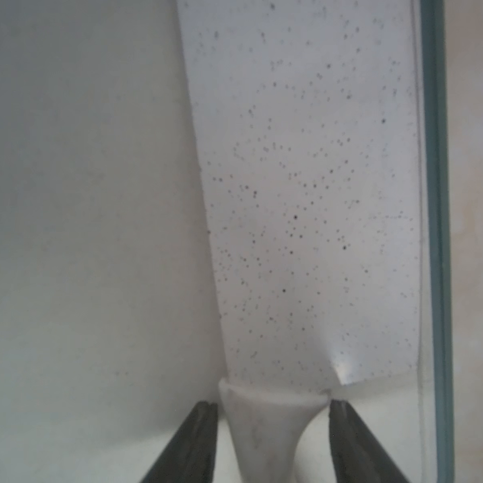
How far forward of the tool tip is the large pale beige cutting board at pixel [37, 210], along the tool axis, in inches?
0.5 inches
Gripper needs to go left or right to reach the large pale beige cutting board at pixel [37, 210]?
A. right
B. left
B.
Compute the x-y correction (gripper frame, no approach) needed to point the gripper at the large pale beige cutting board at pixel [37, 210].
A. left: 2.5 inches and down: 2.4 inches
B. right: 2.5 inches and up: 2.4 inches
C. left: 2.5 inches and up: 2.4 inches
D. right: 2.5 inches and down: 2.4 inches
C.
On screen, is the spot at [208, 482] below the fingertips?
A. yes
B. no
A.
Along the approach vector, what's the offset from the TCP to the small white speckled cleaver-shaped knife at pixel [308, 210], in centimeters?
1.9 centimeters
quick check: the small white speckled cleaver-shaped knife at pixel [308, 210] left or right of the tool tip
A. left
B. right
B.
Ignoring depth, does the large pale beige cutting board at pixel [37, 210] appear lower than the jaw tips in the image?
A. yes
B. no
B.
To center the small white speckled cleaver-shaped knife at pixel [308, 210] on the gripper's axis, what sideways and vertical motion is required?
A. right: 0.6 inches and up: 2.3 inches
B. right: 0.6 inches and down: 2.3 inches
A.
